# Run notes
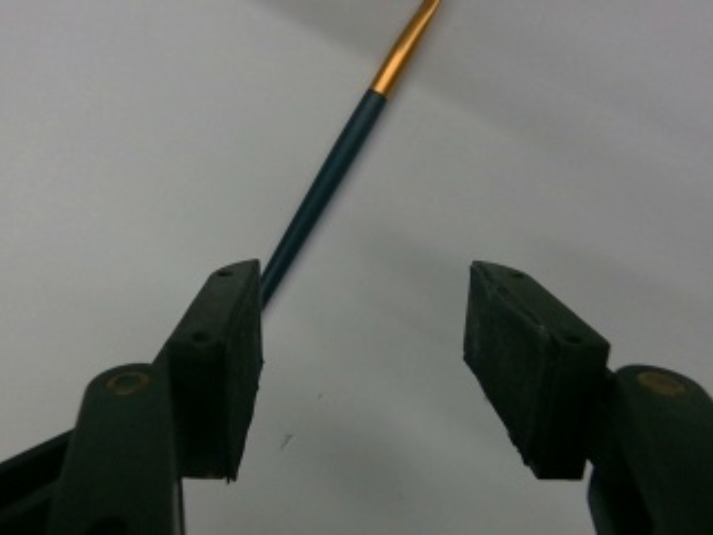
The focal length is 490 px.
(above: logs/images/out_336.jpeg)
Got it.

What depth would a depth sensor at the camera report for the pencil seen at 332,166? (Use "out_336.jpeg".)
About 155 mm

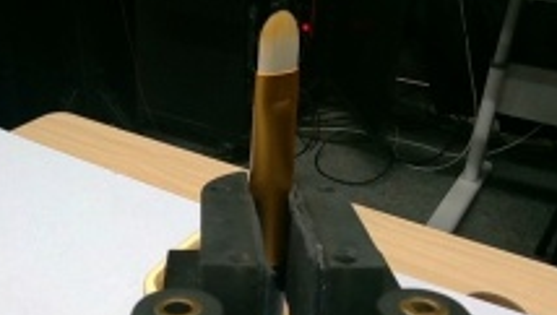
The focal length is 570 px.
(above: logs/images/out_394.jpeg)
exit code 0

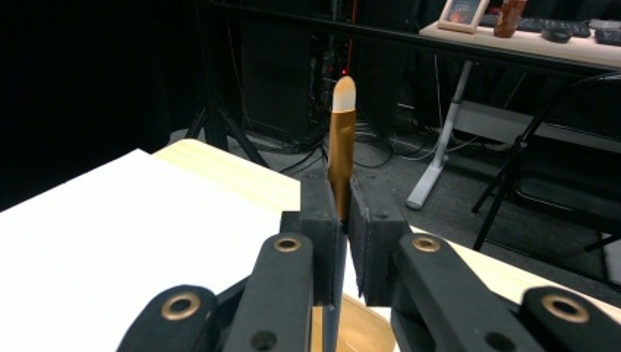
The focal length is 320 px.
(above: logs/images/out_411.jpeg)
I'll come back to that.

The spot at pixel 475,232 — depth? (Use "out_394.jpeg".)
About 1546 mm

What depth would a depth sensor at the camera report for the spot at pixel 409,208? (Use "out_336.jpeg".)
About 157 mm

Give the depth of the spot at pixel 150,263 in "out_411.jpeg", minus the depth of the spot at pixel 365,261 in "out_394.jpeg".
276 mm

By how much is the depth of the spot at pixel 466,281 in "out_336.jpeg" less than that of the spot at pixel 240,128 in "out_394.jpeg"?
1582 mm

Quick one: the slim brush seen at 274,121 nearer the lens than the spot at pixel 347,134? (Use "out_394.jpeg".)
Yes

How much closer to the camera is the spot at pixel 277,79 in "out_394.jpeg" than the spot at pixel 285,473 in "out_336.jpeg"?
64 mm

